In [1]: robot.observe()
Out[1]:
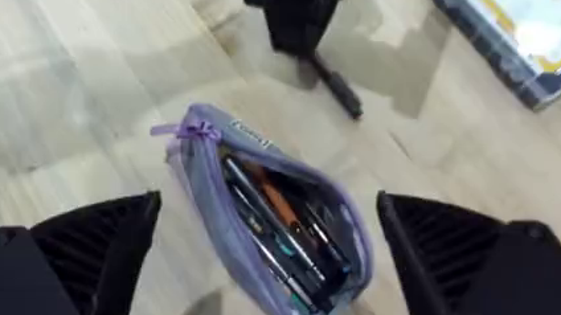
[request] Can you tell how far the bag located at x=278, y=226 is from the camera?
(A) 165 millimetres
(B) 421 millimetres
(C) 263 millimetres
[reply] B
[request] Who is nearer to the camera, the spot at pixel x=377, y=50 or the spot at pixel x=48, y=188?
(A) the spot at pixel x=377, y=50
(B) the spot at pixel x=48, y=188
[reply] B
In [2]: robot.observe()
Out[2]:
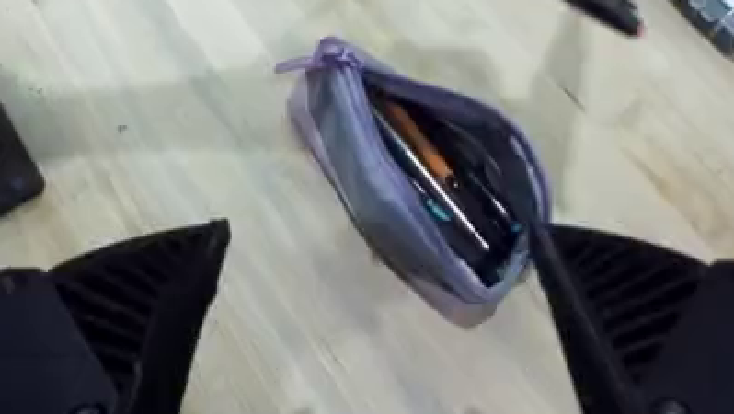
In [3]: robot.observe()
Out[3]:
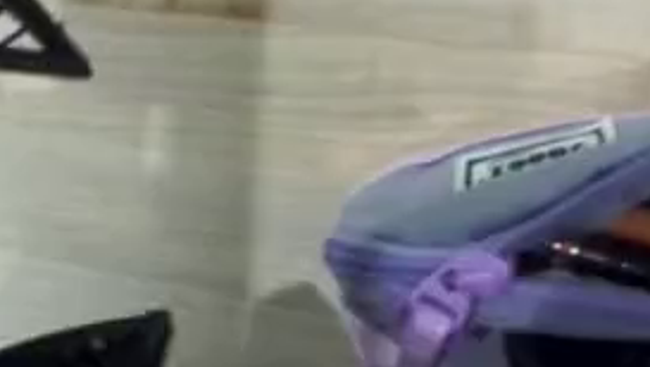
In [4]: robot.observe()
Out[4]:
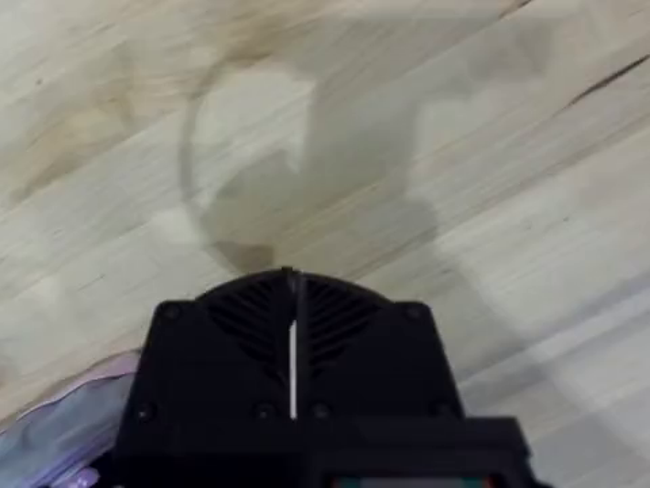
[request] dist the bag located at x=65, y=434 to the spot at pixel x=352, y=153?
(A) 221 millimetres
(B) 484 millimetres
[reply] A
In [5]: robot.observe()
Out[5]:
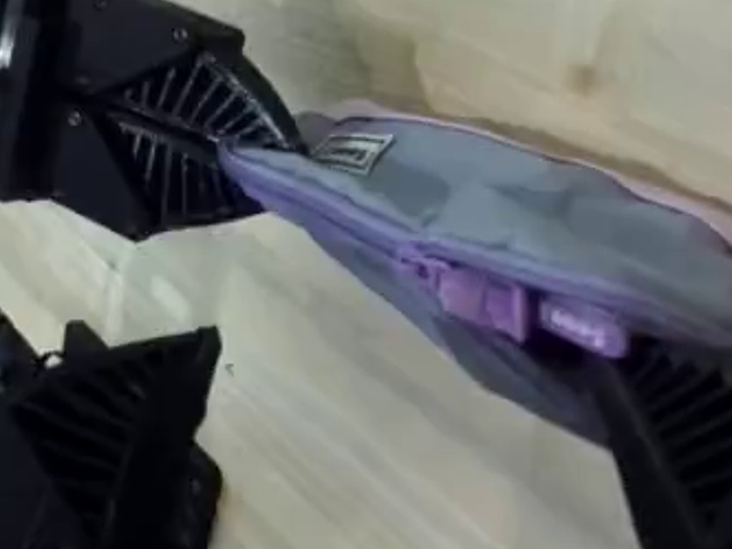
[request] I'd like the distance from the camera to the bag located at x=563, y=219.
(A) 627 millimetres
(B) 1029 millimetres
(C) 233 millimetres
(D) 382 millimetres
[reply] C
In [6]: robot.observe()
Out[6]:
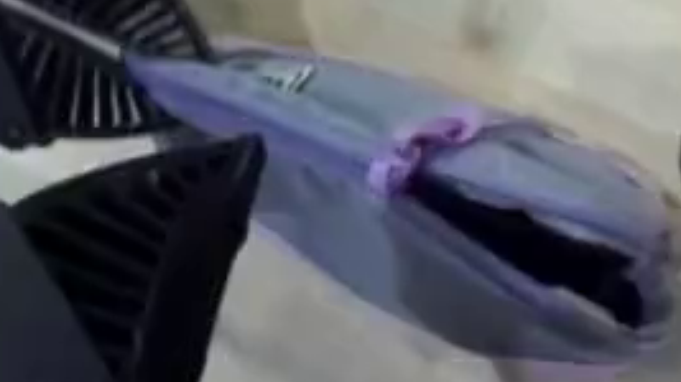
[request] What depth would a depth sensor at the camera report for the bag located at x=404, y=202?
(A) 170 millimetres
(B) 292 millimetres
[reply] B
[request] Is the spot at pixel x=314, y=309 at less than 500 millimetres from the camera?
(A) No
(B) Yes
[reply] B
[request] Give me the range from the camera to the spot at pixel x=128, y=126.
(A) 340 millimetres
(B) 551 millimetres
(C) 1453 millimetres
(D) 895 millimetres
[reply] A
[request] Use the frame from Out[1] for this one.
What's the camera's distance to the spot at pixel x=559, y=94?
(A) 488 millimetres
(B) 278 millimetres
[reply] A
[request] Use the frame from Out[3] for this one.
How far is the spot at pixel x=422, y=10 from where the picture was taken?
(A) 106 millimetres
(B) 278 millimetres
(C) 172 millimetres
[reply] B
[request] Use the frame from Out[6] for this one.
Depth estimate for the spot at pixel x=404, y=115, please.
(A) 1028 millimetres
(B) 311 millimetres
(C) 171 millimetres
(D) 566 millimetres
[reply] B
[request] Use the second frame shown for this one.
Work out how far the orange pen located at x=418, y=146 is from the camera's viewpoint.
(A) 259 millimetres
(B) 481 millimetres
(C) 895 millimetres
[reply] B
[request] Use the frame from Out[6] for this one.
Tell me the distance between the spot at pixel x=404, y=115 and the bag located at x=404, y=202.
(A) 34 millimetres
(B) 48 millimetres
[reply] A
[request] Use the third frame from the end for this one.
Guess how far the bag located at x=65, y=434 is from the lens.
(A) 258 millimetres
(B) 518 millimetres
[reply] A
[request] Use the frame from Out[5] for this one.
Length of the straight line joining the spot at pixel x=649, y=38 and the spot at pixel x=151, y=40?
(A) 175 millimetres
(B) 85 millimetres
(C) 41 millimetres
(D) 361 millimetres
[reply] A
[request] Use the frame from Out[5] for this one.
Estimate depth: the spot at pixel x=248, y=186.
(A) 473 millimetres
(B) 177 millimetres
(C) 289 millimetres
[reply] C
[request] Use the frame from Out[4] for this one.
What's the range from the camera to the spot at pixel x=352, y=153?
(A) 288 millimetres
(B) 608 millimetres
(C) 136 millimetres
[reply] A
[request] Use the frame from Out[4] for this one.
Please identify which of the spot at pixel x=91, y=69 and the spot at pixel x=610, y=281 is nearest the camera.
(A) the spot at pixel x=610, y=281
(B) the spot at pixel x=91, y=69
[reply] B
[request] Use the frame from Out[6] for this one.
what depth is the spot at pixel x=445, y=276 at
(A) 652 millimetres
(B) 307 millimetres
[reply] B
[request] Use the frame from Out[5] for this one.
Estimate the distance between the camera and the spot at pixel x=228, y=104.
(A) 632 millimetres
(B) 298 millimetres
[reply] B
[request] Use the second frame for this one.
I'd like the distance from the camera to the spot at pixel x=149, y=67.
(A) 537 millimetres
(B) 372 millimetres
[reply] A
